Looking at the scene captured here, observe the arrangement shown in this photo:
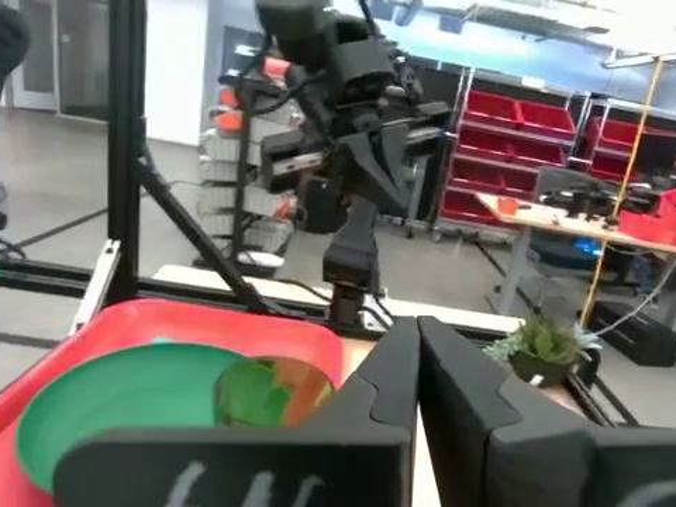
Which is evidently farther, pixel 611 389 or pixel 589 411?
pixel 611 389

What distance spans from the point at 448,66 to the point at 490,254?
5.873 feet

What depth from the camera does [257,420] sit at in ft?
1.165

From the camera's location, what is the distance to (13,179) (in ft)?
12.211

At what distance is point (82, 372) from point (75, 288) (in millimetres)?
279

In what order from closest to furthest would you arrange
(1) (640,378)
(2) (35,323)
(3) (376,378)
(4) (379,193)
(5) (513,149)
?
(3) (376,378)
(4) (379,193)
(2) (35,323)
(1) (640,378)
(5) (513,149)

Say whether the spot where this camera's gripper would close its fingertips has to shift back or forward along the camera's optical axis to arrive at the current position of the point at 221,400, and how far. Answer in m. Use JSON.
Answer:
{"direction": "forward", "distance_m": 0.211}

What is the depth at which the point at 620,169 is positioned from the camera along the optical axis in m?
4.153

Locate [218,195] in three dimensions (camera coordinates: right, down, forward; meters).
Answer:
(-0.695, -0.345, 2.744)

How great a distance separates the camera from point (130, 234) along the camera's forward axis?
2.334 ft

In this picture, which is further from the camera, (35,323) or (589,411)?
(35,323)

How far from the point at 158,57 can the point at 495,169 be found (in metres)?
3.647

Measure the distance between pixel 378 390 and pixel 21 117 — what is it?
6283 mm

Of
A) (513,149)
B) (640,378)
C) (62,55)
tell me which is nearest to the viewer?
(640,378)

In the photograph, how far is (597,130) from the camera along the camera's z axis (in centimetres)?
414.4

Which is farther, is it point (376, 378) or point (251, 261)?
point (251, 261)

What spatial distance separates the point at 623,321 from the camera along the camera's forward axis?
110.22 inches

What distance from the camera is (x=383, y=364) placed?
7.7 centimetres

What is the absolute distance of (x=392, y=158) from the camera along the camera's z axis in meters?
0.382

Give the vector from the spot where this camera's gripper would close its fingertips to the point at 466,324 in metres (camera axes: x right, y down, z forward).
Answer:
(0.218, 0.111, 0.711)

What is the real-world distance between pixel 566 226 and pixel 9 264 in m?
2.422

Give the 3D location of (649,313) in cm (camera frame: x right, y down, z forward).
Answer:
(217.4, 41.6, 301.2)

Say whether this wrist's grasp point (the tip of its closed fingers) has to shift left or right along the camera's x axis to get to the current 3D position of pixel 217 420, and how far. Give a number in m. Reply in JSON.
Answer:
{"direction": "left", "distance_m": 0.097}

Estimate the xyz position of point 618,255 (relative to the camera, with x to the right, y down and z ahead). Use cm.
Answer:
(232.5, 1.7, 360.1)

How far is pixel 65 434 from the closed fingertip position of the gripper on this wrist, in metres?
0.471

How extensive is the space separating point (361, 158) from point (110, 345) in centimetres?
46.0

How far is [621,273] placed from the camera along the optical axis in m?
3.631
